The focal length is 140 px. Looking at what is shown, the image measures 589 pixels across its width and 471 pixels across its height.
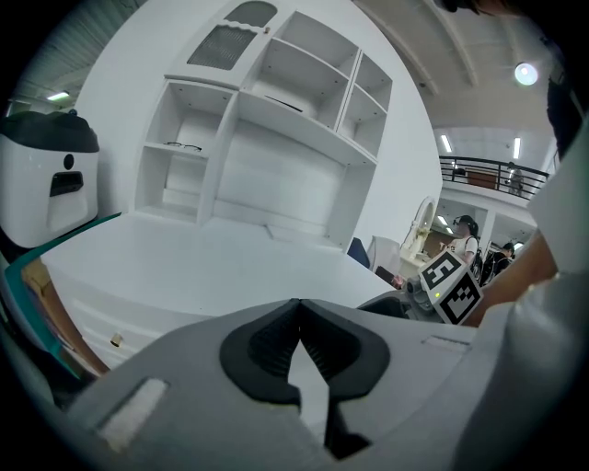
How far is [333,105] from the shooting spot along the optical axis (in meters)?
0.52

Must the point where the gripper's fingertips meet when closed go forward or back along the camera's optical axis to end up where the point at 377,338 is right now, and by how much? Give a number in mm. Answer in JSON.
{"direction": "back", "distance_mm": 62}

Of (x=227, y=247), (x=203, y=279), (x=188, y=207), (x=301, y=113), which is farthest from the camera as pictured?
(x=188, y=207)

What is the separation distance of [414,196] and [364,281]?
58.54 inches

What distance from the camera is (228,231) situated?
1.697 feet

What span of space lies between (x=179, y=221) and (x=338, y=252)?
29.07 inches

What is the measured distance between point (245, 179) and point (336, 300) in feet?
2.19

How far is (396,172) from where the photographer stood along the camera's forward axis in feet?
3.39

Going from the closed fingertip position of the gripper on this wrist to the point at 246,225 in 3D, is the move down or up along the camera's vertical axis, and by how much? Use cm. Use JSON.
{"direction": "up", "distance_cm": 8.7}

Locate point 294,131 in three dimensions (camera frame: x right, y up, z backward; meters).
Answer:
(-0.013, 0.486, -0.578)

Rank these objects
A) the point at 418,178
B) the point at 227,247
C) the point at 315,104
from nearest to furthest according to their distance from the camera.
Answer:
the point at 227,247 → the point at 315,104 → the point at 418,178

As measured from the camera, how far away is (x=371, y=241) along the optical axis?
1183mm

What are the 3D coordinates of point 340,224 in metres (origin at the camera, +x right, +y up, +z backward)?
(0.261, 0.046, -0.817)

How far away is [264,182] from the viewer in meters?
0.70

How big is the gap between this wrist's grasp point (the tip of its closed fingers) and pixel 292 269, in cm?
29.0

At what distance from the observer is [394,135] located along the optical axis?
0.90m

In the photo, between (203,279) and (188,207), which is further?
(188,207)

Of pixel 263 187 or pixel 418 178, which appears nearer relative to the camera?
pixel 263 187

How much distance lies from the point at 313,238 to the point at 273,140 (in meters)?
0.58

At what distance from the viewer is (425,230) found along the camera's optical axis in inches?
52.36

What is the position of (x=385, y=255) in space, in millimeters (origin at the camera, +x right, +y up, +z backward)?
(846, -219, -1193)

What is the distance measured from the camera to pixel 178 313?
146 mm

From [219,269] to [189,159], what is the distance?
61.2cm

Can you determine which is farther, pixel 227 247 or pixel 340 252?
pixel 340 252

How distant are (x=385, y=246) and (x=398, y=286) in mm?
392

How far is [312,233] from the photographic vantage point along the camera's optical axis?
0.89 metres

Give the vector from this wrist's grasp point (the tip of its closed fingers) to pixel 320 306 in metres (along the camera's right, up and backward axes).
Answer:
(0.009, 0.001, 0.019)
